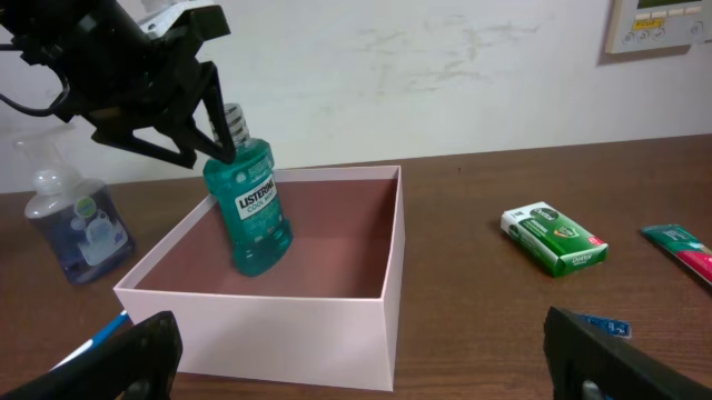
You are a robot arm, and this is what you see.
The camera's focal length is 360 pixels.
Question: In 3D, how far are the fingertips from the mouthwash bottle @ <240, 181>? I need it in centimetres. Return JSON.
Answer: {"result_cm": 27.2}

